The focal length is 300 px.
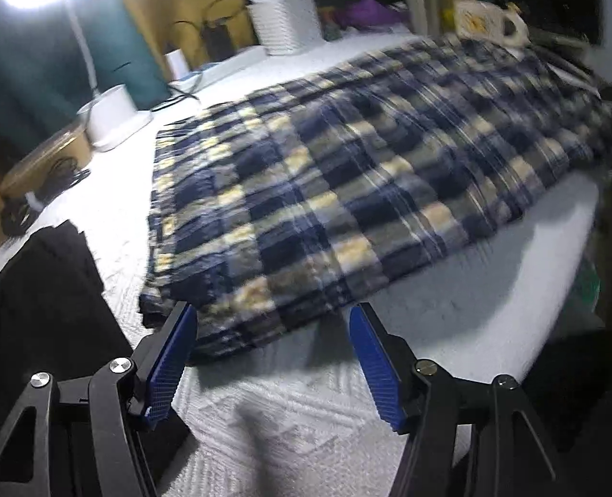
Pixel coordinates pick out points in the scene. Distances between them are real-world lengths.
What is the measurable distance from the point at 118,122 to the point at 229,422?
456 millimetres

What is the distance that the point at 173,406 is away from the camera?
0.115m

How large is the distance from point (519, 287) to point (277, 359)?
131 mm

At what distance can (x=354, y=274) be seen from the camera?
115mm

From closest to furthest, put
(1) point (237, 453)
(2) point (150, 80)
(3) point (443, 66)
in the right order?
(1) point (237, 453) < (3) point (443, 66) < (2) point (150, 80)

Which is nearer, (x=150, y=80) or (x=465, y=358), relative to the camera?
(x=465, y=358)

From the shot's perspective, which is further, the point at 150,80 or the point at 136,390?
the point at 150,80

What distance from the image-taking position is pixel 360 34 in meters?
0.464

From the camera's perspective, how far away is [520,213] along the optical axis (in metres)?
0.137

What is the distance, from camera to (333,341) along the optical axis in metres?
0.130

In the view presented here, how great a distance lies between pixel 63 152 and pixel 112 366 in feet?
1.281

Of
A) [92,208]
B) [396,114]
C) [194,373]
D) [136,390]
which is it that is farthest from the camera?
[92,208]

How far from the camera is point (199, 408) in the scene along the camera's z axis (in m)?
0.114

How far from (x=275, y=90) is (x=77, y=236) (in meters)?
0.271

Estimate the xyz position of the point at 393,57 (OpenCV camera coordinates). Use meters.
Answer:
(0.118, -0.237, 0.301)

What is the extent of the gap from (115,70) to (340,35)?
0.420 meters

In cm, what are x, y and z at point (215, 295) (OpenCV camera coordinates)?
(-3.9, 2.1, 12.2)

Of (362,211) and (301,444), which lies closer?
(301,444)

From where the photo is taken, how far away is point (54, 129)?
319 mm

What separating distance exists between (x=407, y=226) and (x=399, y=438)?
0.090 m

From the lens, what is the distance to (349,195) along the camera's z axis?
0.140 meters

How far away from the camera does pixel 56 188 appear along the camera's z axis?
276 millimetres

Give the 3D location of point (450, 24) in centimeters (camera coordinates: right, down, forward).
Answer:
(30.9, -43.6, 40.2)
